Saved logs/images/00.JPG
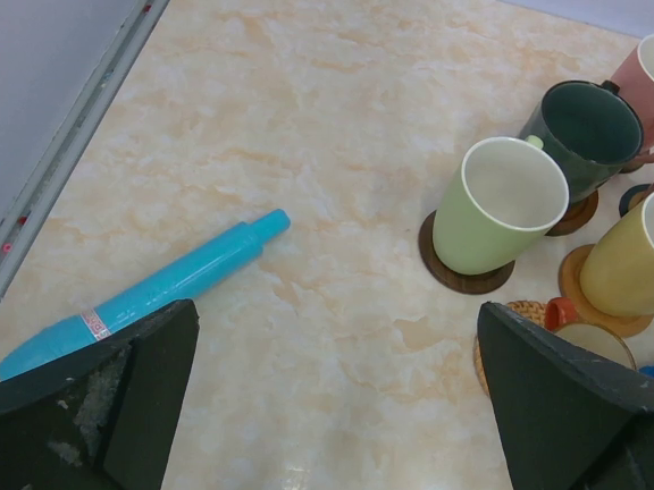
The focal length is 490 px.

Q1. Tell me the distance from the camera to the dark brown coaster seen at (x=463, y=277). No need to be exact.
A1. The depth is 424 mm.

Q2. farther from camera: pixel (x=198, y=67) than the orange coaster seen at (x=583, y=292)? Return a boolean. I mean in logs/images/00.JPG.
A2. true

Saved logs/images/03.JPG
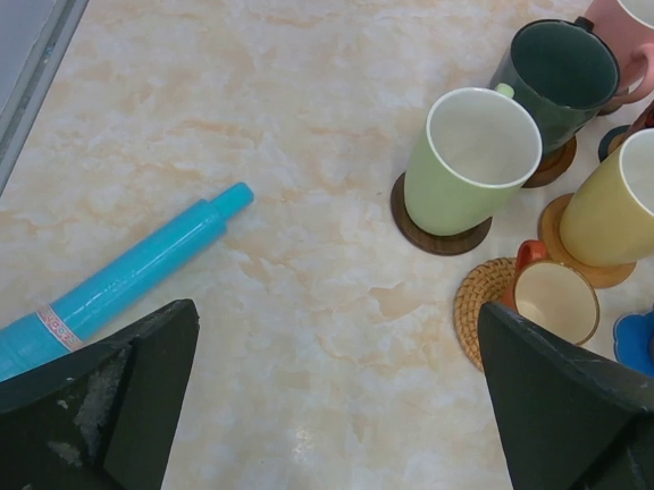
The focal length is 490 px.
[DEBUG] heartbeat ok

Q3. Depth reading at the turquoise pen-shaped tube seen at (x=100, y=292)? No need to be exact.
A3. Close to 339 mm.

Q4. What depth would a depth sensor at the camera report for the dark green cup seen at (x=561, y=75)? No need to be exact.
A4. 419 mm or so.

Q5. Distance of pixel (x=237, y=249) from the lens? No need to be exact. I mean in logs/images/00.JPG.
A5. 388 mm or so.

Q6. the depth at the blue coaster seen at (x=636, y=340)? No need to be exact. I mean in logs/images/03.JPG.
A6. The camera is 397 mm from the blue coaster seen at (x=636, y=340).

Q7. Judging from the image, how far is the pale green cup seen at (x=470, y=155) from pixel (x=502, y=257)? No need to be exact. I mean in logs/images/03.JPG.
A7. About 94 mm.

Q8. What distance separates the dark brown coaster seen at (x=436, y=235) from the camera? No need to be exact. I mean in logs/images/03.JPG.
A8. Approximately 409 mm.

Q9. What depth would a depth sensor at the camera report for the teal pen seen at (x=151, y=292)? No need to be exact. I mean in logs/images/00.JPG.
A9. That's 361 mm.

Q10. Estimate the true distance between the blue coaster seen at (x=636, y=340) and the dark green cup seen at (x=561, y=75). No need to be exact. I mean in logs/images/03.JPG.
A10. Somewhere around 233 mm.

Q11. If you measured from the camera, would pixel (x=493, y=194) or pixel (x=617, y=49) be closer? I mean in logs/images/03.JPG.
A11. Pixel (x=493, y=194) sits closer.

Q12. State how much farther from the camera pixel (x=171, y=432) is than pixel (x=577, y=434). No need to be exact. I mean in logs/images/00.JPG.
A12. 42 mm more distance.

